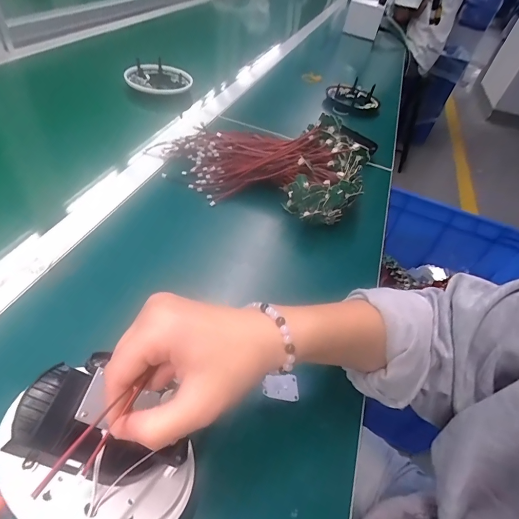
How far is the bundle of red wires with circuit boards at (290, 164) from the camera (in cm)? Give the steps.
Edge pixels: (161, 149), (363, 183)
True size: about 31.2 cm
Apparent size = sqrt((363 - 161)^2 + (183 - 149)^2) = 205 px
Focal length: about 340 px
Depth = focal length * true size / apparent size = 340 * 31.2 / 205 = 51.7 cm
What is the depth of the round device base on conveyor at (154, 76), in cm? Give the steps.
Edge pixels: (123, 76), (191, 76)
True size: about 14.3 cm
Apparent size = 191 - 123 = 68 px
Depth = focal length * true size / apparent size = 340 * 14.3 / 68 = 71.5 cm
